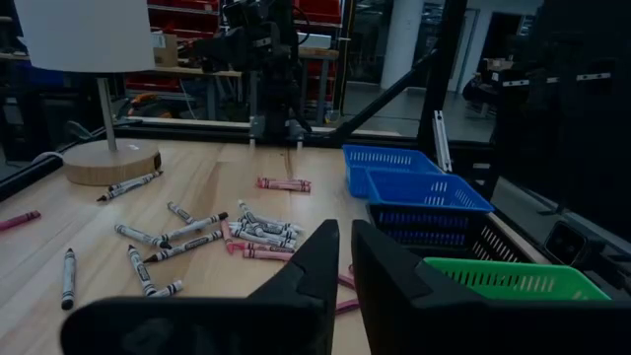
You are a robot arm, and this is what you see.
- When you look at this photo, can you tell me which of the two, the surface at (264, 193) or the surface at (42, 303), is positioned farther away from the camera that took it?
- the surface at (264, 193)
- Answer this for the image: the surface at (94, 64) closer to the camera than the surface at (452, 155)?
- yes
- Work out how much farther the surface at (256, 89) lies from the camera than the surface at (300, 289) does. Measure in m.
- 0.630 m
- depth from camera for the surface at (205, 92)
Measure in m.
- 3.197 m
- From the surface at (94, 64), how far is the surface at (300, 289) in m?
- 0.504 m
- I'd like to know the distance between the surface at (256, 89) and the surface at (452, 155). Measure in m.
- 0.490 m
